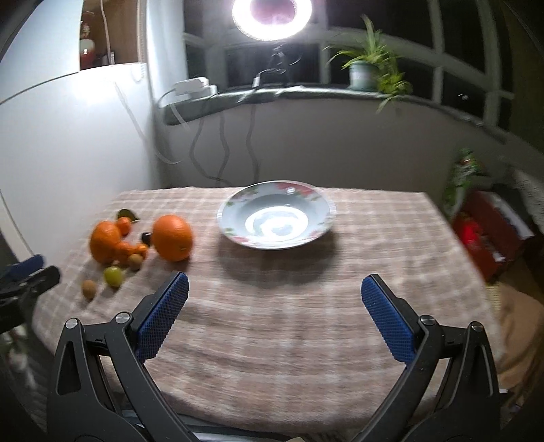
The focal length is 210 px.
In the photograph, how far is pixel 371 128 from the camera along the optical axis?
59.1 centimetres

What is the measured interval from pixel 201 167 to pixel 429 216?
0.72m

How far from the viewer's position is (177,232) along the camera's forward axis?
262 mm

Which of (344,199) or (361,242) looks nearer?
(361,242)

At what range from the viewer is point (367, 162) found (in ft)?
2.18

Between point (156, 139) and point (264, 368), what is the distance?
2.630ft

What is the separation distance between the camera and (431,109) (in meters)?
0.50

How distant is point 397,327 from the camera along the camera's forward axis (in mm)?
64

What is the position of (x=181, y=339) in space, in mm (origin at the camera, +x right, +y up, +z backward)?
(-100, -138, -185)

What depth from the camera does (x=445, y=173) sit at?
62.9cm

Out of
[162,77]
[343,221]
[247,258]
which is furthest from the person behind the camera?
[162,77]

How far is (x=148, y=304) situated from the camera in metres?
0.07

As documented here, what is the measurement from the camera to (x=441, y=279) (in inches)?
8.35

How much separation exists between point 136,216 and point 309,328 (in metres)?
0.39

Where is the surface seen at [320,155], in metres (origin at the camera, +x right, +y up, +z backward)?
(0.158, 0.196, -0.674)

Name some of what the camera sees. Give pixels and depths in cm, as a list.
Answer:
- floral plate (277, 215): 35.7 cm
- table (374, 238): 30.1 cm
- round orange (171, 238): 25.6 cm

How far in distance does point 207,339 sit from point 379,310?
182 mm

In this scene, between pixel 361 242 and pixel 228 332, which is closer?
pixel 228 332
